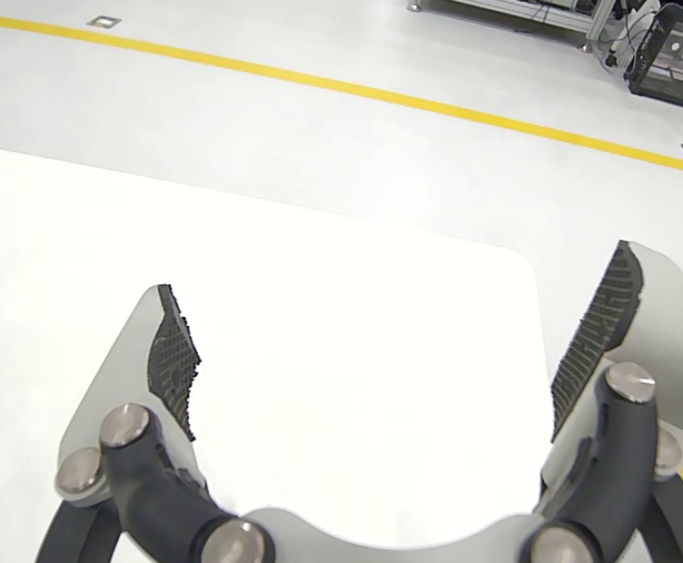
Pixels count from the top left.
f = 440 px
**Question:** what is the distance from camera to pixel (670,146) minus the distance to pixel (408,181)
**Answer:** approx. 0.9 feet

**Question:** What distance separates pixel (440,512) from pixel (369,109)?
**Answer:** approx. 5.8 feet

**Question:** Would you say pixel (297,74) sits under 20 feet away from the camera? True or false?
**Answer:** true

